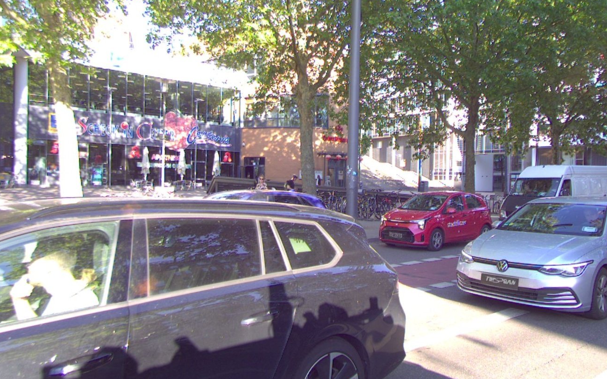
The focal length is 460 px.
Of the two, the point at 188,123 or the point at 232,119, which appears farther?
the point at 232,119

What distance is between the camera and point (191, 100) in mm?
43423

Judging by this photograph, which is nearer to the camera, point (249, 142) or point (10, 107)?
point (10, 107)

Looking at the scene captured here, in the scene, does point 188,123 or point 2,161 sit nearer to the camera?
point 2,161

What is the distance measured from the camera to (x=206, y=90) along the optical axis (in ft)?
145

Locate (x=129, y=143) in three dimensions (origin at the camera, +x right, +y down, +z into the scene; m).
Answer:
(-15.03, -3.81, 40.08)

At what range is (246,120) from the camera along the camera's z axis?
4654cm

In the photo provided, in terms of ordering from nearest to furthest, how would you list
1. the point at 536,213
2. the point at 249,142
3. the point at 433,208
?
the point at 536,213 < the point at 433,208 < the point at 249,142

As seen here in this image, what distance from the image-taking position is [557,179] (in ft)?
54.8

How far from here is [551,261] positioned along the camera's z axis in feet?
17.7

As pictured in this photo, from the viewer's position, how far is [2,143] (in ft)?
113

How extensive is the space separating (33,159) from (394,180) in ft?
145

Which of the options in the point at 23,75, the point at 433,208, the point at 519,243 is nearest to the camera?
the point at 519,243

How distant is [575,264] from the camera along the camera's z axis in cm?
547

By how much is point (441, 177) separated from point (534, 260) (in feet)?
230

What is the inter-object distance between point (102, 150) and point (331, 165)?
67.8ft

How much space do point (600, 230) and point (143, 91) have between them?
49.4 m

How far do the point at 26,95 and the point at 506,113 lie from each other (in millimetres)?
36611

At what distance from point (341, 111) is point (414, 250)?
8182 mm

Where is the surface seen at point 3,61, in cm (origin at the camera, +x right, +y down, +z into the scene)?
(-706, -291, 1098)

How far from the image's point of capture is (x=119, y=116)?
39.6 metres

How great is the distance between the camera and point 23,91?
34.4 metres

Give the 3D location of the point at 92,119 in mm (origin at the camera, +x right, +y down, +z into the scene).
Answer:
(-17385, -5587, 38293)
